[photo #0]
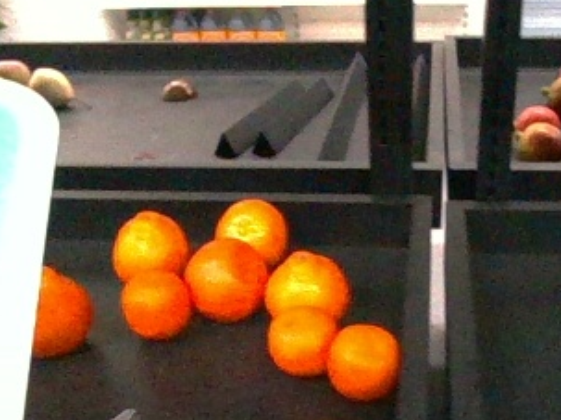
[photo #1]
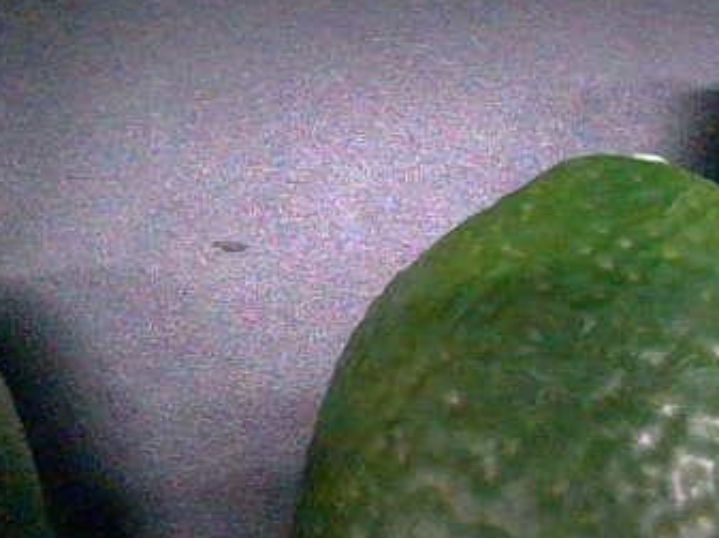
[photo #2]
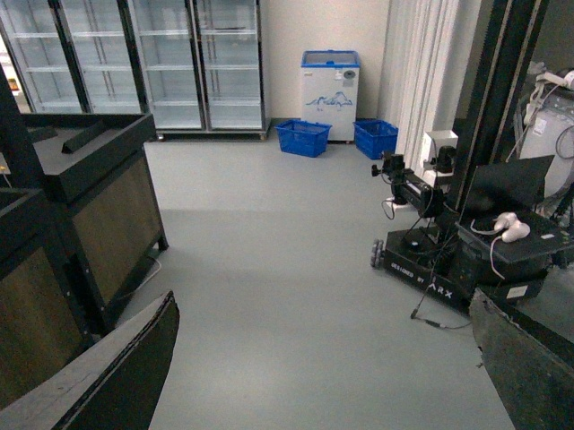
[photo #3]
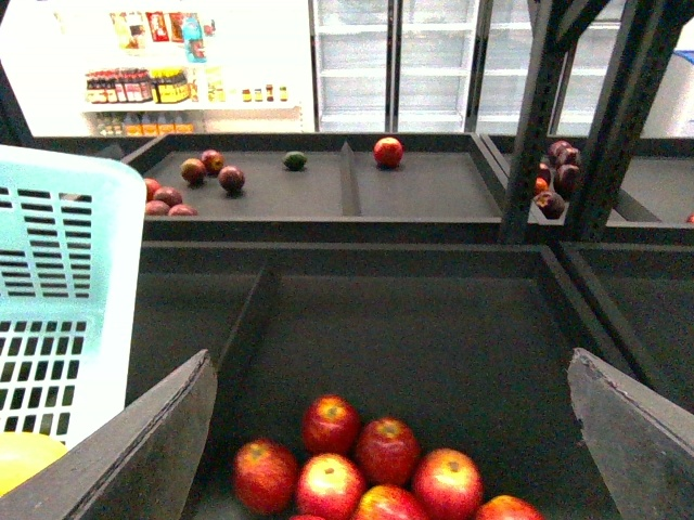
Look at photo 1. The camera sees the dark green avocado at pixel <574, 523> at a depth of 6 centimetres.
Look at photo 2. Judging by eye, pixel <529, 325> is 8 centimetres from the camera.
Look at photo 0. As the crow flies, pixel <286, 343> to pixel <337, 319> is 9 centimetres.
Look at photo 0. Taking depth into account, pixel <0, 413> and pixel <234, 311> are 48 centimetres apart.
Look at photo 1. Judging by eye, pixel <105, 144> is 12 centimetres from the camera.
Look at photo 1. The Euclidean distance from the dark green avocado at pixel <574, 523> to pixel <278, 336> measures 6 centimetres.
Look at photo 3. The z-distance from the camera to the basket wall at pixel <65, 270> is 44 centimetres.
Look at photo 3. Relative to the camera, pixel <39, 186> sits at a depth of 37 centimetres.
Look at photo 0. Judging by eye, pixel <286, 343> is 72 centimetres from the camera.
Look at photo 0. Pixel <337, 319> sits 79 centimetres from the camera.
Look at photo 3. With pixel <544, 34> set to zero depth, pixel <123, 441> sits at -64 centimetres.
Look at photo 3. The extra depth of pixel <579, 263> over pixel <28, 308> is 40 centimetres.
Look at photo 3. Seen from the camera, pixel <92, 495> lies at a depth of 6 centimetres.
